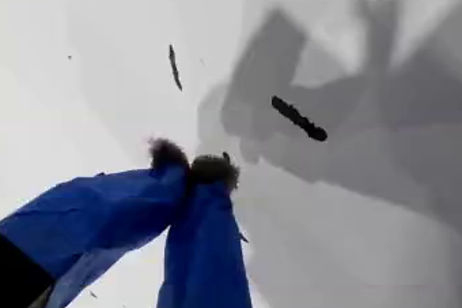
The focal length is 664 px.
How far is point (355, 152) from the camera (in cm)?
16.0
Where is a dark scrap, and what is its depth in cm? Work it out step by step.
Pixel: (299, 119)
Opposite edges: (271, 98), (326, 141)
Span in pixels = √((326 − 271)² + (141 − 98)²) = 70 px
True span ≈ 1.9 cm
Depth = focal length × true span / span in pixels = 664 × 1.9 / 70 = 18.0 cm
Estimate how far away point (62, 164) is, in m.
0.260
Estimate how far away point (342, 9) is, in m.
0.151
